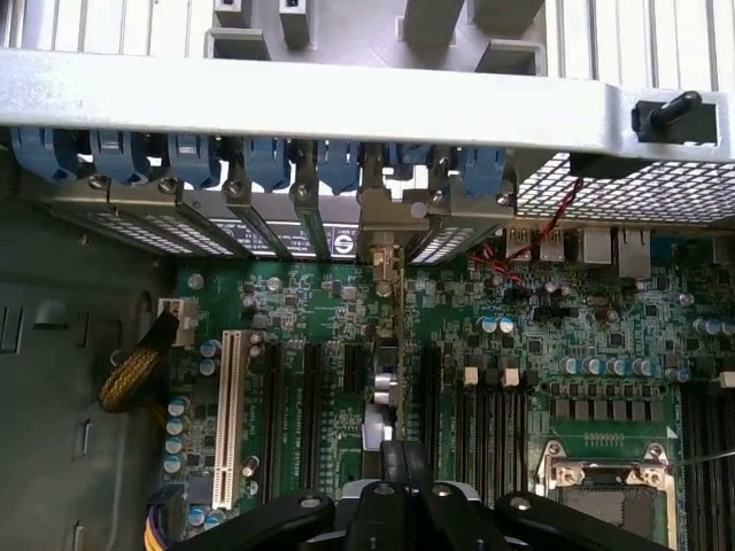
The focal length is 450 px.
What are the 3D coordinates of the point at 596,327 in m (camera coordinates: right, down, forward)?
(0.127, 0.026, 0.248)

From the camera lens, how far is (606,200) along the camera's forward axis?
0.184 meters

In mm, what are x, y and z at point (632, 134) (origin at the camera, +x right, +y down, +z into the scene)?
(59, -33, 100)

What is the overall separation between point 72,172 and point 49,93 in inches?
1.60

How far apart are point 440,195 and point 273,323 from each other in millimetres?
134

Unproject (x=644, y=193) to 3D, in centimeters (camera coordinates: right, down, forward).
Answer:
(10.8, -3.4, 17.5)

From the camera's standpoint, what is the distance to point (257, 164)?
12.5 cm

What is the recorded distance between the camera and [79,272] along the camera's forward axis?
0.168 m

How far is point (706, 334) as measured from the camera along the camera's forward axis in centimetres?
24.7

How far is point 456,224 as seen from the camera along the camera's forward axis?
0.485 feet

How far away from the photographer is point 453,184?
13.7 cm

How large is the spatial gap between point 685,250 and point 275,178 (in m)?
0.240

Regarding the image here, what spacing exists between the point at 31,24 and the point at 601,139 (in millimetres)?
342

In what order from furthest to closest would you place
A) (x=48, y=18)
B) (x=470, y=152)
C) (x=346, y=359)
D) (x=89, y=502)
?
1. (x=48, y=18)
2. (x=346, y=359)
3. (x=89, y=502)
4. (x=470, y=152)

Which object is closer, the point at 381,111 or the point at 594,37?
the point at 381,111

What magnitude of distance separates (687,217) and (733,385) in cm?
9.3

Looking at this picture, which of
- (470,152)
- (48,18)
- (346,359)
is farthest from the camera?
(48,18)

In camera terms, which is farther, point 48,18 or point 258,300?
point 48,18

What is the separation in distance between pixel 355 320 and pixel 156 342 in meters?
0.101

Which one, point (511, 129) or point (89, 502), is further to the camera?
point (89, 502)

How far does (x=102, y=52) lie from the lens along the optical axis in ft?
0.914

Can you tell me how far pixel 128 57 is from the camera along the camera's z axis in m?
0.093

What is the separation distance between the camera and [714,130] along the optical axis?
100mm
